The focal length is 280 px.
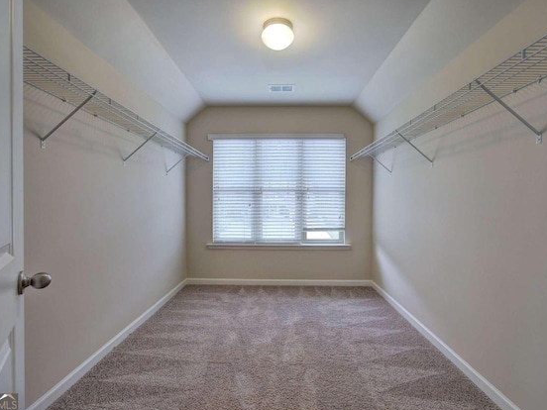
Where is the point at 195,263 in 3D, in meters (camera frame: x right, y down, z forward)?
(-1.08, 0.82, 3.90)

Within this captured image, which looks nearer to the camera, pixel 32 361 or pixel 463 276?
pixel 32 361

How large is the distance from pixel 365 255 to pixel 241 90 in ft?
8.75

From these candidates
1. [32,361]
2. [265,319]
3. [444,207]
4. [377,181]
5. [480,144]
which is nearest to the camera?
[32,361]

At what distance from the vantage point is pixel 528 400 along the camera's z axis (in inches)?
56.7

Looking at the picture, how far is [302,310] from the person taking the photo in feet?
9.83

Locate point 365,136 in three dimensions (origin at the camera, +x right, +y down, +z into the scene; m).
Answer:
(1.25, -0.94, 3.82)

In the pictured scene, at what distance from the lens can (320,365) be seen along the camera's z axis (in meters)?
1.99

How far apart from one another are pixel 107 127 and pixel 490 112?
2.61 m

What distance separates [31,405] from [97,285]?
2.34 ft

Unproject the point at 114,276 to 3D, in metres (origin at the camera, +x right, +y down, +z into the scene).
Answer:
(-1.25, 0.57, 2.21)

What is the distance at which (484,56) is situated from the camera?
68.5 inches

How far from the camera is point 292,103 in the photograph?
366 cm

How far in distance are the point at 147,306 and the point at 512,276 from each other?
9.48ft

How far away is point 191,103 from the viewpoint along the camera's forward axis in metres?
3.43

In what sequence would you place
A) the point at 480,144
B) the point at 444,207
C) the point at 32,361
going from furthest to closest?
the point at 444,207 > the point at 480,144 > the point at 32,361

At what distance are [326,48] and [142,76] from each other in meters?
1.60

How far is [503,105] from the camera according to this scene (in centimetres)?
136

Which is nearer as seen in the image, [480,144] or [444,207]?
[480,144]

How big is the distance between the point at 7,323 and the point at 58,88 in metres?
1.46

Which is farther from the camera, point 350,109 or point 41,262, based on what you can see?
point 350,109

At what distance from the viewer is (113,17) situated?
181 centimetres

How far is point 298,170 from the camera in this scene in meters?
3.88
